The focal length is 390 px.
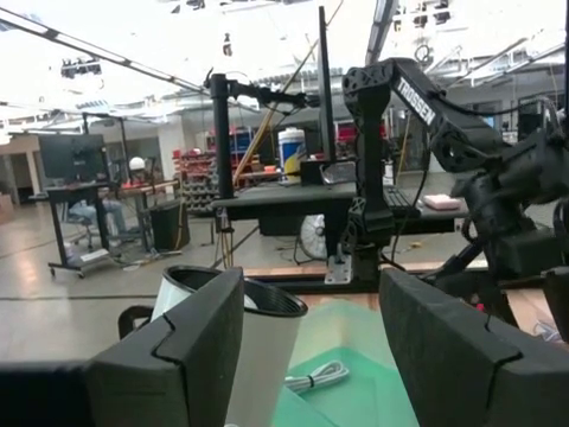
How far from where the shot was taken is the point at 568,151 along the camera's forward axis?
1.270 ft

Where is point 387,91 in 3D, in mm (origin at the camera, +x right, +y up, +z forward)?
(170, 201, 639)

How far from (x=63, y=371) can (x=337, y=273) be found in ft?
2.537

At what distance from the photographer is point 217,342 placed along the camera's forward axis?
7.4cm

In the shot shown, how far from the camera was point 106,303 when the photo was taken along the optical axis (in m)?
2.739

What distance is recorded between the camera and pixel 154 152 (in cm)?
470.2

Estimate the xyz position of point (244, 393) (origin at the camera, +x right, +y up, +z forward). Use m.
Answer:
(-0.025, -0.115, 0.242)

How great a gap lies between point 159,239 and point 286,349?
144.86 inches

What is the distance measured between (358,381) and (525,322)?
0.298m

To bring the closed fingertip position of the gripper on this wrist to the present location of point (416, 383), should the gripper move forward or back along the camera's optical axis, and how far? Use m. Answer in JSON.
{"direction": "back", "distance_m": 0.026}

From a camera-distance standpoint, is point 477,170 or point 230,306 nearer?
point 230,306

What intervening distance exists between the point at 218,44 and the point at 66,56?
181.9cm

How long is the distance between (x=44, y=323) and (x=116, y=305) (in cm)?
45.5

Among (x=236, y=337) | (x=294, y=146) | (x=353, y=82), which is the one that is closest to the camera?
(x=236, y=337)

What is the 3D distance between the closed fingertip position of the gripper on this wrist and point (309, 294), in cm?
65.9

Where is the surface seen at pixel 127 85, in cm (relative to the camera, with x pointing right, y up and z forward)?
(-194.4, 157.6, 470.6)

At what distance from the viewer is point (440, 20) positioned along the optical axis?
426.8cm

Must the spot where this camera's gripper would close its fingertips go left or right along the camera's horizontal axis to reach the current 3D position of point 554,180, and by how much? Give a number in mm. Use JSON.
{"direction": "right", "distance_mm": 259}

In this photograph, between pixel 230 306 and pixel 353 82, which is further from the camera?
pixel 353 82

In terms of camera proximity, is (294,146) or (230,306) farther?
(294,146)

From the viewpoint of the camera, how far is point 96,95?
471.2 centimetres

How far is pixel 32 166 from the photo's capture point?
4.909 m

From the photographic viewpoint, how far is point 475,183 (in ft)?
1.489

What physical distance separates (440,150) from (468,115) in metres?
0.052

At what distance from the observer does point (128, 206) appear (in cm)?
391.7

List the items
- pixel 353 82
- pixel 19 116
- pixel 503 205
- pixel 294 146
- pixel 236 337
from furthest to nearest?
pixel 19 116, pixel 294 146, pixel 353 82, pixel 503 205, pixel 236 337

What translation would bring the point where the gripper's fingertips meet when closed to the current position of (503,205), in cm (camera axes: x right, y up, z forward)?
(23.7, 2.9, 32.2)
